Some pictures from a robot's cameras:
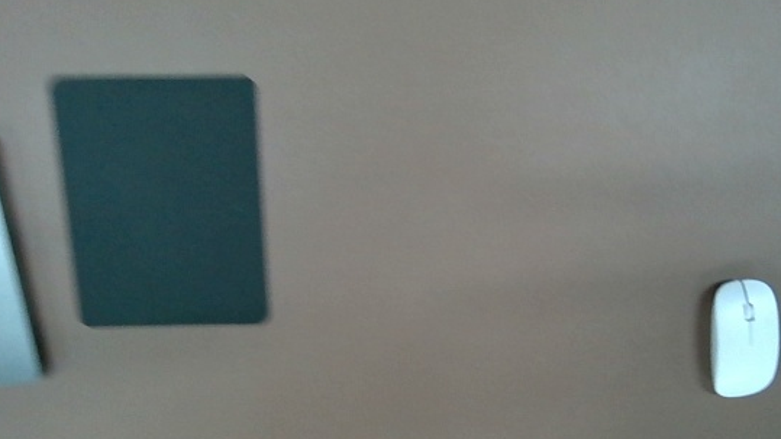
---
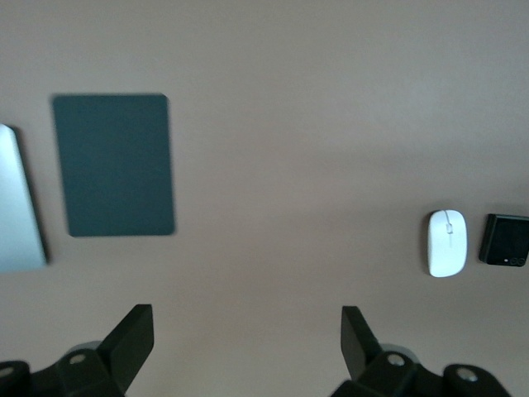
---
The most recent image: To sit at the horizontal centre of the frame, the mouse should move left.
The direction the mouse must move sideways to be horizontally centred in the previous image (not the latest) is left.
